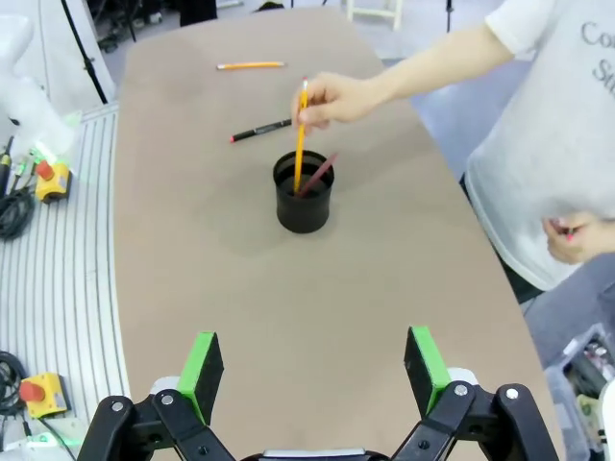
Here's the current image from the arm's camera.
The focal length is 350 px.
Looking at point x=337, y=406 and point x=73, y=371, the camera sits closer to point x=337, y=406.
